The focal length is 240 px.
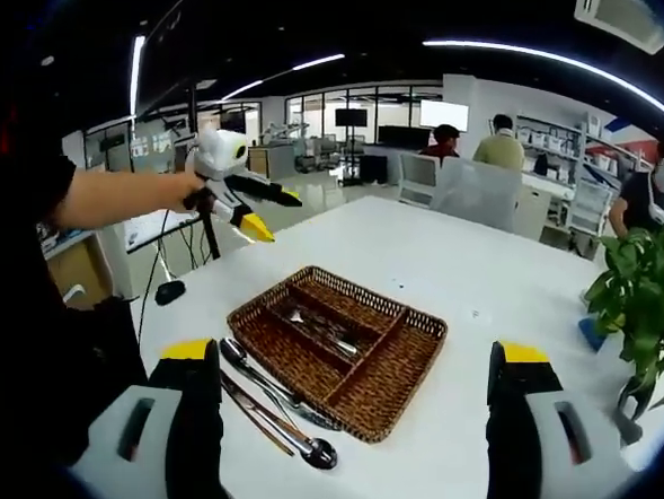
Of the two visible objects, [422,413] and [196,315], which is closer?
[422,413]

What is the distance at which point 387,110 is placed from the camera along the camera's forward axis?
486.3 centimetres

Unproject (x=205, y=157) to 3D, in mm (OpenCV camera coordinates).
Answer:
(-182, -128, 287)

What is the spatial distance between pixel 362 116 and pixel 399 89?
1.788 metres

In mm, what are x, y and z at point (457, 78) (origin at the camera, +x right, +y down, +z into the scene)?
(2438, -3412, 3352)

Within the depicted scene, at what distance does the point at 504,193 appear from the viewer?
0.862 m

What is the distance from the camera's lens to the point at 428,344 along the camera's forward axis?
1.317ft

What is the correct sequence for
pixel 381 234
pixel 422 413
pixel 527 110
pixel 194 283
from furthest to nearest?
1. pixel 527 110
2. pixel 381 234
3. pixel 194 283
4. pixel 422 413

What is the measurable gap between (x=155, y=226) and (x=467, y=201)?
129.1cm

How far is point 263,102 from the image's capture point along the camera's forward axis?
18.033 ft

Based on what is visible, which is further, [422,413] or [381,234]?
[381,234]

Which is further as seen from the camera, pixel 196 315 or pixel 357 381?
pixel 196 315

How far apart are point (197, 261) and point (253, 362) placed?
2.190 m

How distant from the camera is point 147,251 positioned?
7.797ft

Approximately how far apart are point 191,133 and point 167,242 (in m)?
2.667

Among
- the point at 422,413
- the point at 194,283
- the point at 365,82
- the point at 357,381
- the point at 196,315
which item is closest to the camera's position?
the point at 422,413

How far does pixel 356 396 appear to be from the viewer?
1.064 ft

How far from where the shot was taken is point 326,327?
0.457m

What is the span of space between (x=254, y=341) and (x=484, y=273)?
63.6 centimetres

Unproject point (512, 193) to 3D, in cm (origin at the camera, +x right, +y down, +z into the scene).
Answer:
(81.5, -24.8, 83.3)

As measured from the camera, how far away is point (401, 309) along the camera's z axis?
1.461 ft

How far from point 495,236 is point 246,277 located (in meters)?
0.942

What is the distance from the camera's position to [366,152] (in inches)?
171.27
